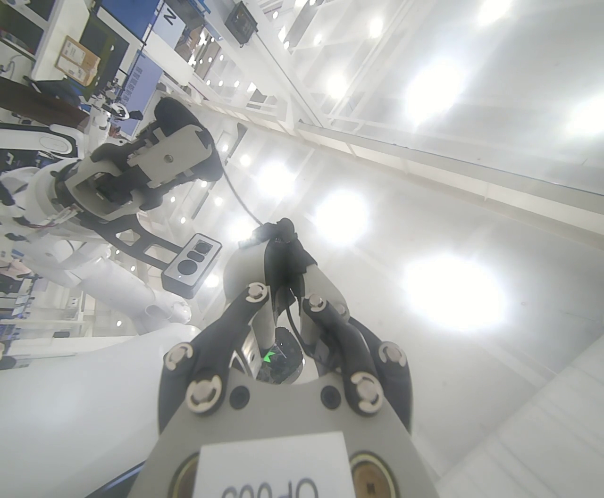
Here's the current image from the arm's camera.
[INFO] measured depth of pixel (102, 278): 0.451 metres
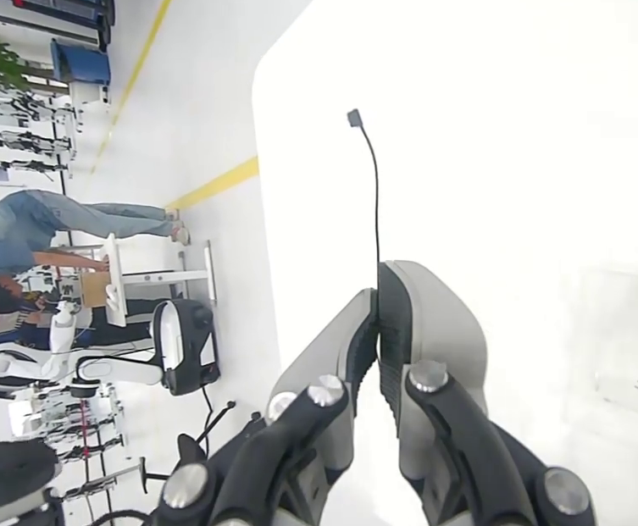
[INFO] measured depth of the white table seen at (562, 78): 0.221 metres
